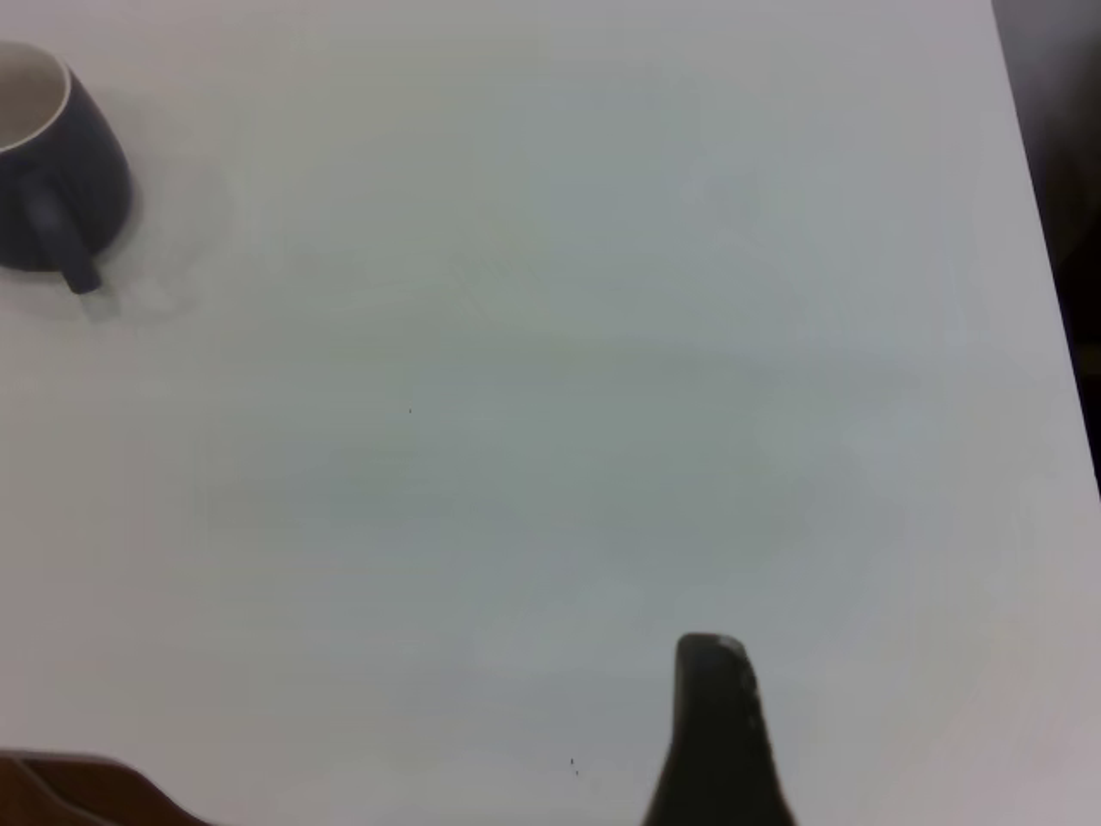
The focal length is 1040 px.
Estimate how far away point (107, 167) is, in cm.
55.4
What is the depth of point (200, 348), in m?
0.551
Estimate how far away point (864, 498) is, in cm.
51.6
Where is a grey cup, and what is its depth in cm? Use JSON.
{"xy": [55, 164], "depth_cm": 51.3}
